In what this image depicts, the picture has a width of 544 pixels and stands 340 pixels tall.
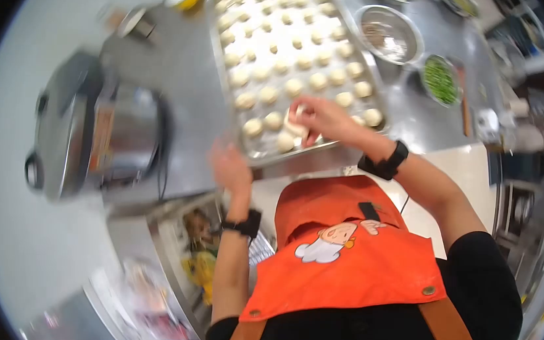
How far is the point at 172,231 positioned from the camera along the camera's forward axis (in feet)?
3.225

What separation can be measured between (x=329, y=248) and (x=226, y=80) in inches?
17.60

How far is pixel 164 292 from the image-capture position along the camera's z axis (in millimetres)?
548

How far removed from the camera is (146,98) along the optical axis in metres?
0.458

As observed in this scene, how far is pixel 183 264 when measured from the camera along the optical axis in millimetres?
943

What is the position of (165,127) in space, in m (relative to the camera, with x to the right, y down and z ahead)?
(-0.327, -0.130, 0.553)

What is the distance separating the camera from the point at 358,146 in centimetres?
29.7

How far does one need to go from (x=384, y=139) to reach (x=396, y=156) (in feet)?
0.108

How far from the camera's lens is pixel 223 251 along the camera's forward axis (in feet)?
1.196

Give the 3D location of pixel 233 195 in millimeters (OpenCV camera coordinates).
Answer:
(-83, 54, 424)

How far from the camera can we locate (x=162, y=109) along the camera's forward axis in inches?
20.82

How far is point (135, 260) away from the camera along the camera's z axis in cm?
54.3

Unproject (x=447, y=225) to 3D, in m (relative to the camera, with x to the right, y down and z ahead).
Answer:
(0.253, 0.079, 0.202)

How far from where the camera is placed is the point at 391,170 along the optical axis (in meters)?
0.287
